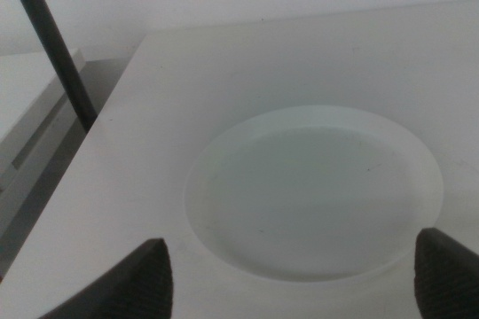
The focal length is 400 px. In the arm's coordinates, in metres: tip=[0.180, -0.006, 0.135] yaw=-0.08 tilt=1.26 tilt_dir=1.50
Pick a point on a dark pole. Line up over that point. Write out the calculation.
Dark pole: pixel (82, 96)
Where the gripper would land: below the image
Gap right in the image ≈ -0.211 m
Gap up in the image ≈ 0.290 m
Image right, in the arm's axes = (cos(yaw), sin(yaw)) = (cos(-0.08), sin(-0.08)) = (0.997, -0.080)
Image up, in the arm's axes = (-sin(yaw), cos(yaw)) = (0.080, 0.997)
Move = gap right × image right + gap up × image up = -0.211 × (0.997, -0.080) + 0.290 × (0.080, 0.997) = (-0.187, 0.306) m
New position = tip + move = (0.180, -0.006) + (-0.187, 0.306) = (-0.007, 0.300) m
Distance to move = √((-0.187)² + 0.306²) = 0.359 m
Lined up to begin with (within 0.02 m)? 0.359 ≥ 0.02, so no
